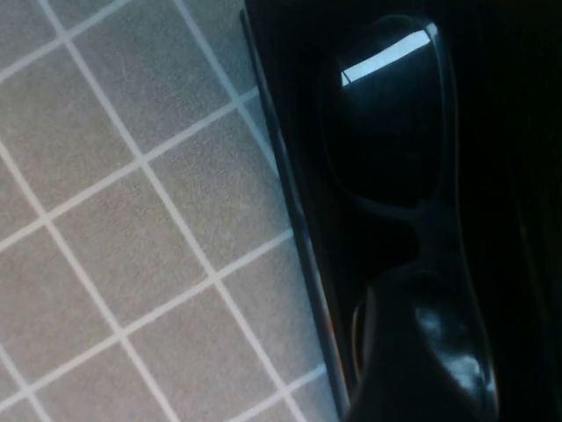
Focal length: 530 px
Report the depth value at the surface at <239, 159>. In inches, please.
7.2 inches
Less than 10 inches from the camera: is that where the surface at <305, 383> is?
Yes
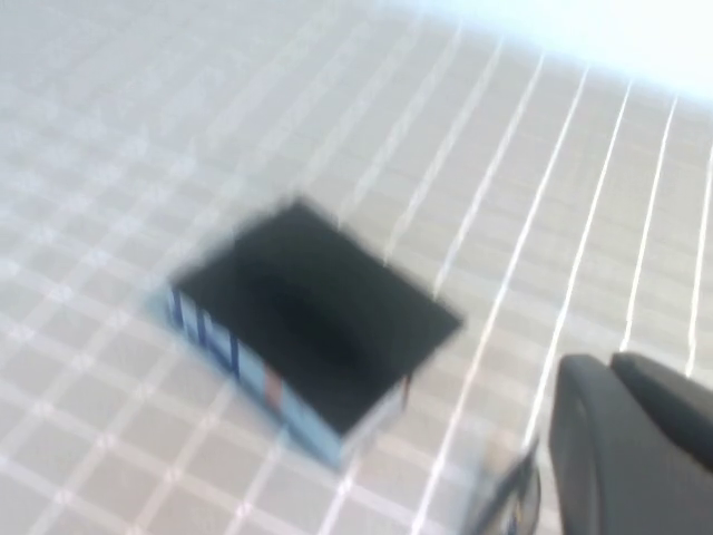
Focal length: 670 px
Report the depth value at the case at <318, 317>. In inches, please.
18.1 inches
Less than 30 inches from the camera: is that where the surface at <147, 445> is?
Yes
